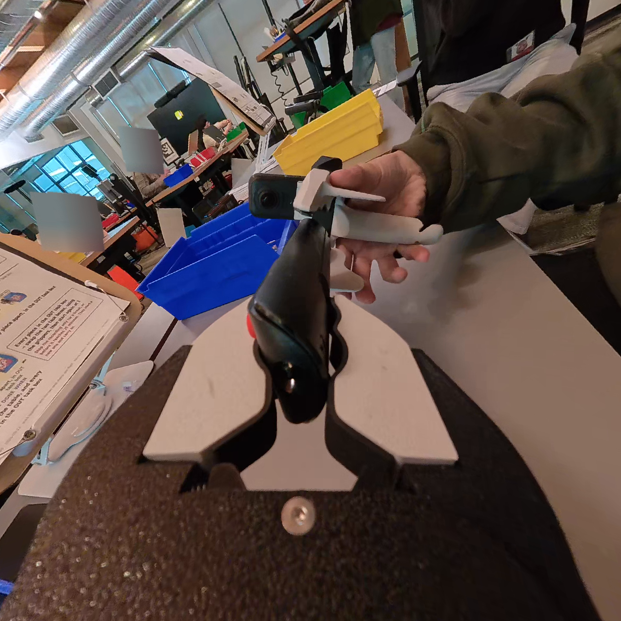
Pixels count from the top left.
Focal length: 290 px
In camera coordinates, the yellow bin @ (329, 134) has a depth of 76.6 centimetres.
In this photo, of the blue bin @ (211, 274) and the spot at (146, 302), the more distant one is the spot at (146, 302).
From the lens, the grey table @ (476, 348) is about 25.6 centimetres away.
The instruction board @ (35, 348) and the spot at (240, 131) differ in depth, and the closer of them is the instruction board @ (35, 348).
